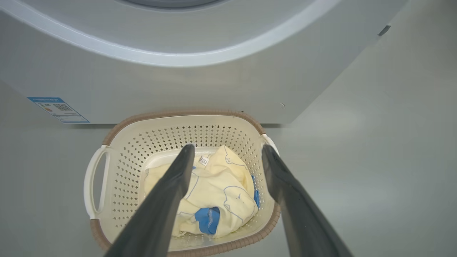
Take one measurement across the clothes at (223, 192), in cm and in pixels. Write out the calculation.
Real size ≈ 16.0 cm
Edges: (209, 235), (236, 155)
Size in pixels = √((236 - 209)² + (235 - 155)²) = 84 px
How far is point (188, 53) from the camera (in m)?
0.266
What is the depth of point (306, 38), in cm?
23.5
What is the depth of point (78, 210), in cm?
35.5
